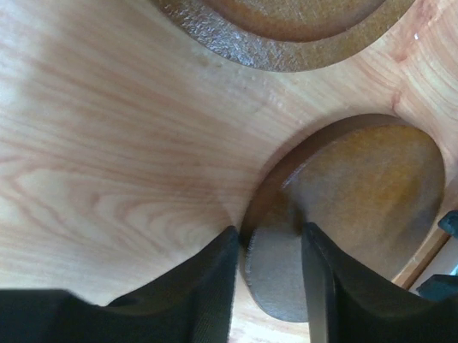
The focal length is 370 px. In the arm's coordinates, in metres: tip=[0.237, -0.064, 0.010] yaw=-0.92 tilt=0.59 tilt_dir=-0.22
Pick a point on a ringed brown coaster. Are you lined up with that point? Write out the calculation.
Ringed brown coaster: at (356, 182)
Where the gripper would land: (266, 224)
Offset right in the image ≈ 0.039 m
Offset up in the image ≈ 0.013 m
Image right, in the arm's axes = (cos(yaw), sin(yaw)) = (cos(-0.92), sin(-0.92)) = (0.606, -0.796)
Image up, in the arm's axes = (-sin(yaw), cos(yaw)) = (0.796, 0.606)
Move = offset right × image right + offset up × image up = 0.039 × (0.606, -0.796) + 0.013 × (0.796, 0.606) = (0.034, -0.023) m
Target = tip + move = (0.237, -0.064) + (0.034, -0.023) = (0.271, -0.087) m
Length of the move = √(0.034² + (-0.023)²) = 0.041 m
Lined up (within 0.02 m)? 0.041 ≥ 0.02, so no
